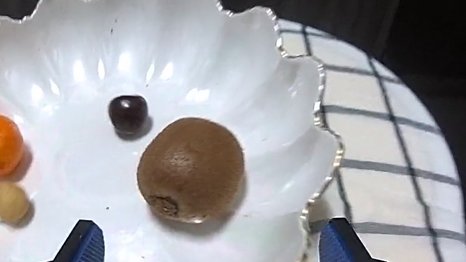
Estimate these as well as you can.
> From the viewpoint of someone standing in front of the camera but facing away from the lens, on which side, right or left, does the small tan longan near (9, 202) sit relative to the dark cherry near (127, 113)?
Left
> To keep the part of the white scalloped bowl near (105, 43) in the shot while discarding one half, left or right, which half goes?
Right
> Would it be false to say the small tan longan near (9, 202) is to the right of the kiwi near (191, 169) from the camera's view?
Yes
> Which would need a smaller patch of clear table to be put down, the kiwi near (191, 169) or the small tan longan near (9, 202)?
The small tan longan
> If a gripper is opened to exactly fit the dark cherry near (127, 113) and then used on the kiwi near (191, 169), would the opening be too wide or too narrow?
Too narrow
